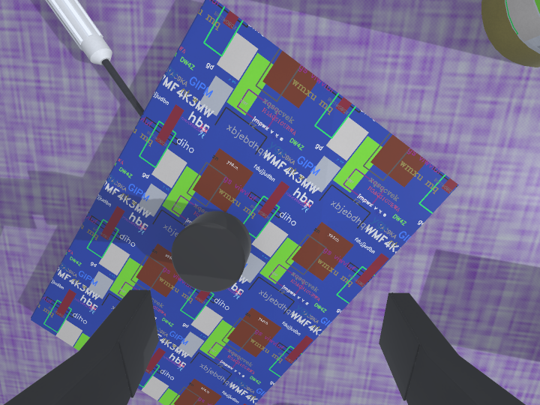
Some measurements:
**Question:** how far apart the book located at x=259, y=172 and pixel x=304, y=321
**Answer:** 0.087 m

**Question:** I want to know how far the cylinder located at x=211, y=251 is from the camera.
**Answer:** 0.132 m

**Question:** Please tell me the depth of the screwdriver located at x=90, y=41 as seen from the camera.
**Answer:** 0.136 m

**Question:** Could you estimate how far the book located at x=259, y=172 is from the camera?
**Answer:** 0.143 m

**Question:** Guess how far pixel x=399, y=170 is from the lens.
**Answer:** 0.136 m

**Question:** Which of these two is further from the camera: pixel x=25, y=340, pixel x=304, y=321?
**Answer:** pixel x=25, y=340

